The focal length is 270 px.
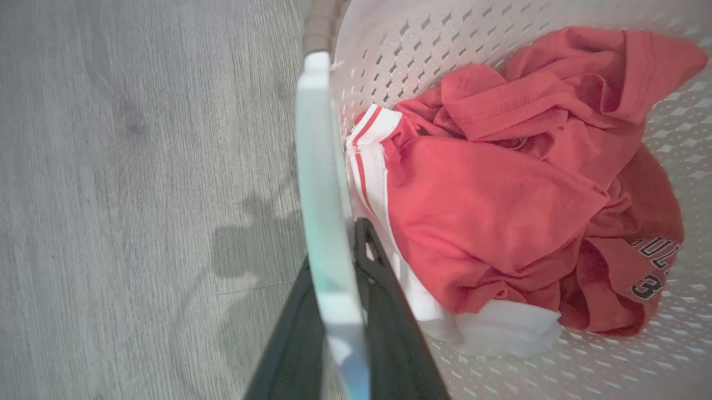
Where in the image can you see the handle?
(323, 183)

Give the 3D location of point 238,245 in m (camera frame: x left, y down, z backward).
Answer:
(0.106, 0.049, -0.248)

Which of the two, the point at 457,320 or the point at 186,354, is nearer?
the point at 457,320

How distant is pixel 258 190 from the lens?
0.828 feet

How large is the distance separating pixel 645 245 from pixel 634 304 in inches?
2.29

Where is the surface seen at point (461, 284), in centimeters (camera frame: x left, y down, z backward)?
(-6.8, 5.9, -17.2)

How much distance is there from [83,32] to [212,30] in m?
0.125

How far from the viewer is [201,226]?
0.809ft

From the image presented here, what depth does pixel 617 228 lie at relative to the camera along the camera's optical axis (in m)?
0.204

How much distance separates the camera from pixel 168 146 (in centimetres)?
24.8

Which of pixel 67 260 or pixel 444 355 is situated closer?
pixel 444 355

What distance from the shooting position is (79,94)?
0.244 m

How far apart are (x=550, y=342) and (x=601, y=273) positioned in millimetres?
62

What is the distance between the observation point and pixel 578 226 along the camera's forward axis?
165 millimetres

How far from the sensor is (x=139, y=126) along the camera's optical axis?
0.809ft

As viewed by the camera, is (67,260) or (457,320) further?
(67,260)

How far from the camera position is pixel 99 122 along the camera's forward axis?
0.244m

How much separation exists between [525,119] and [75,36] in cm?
39.9
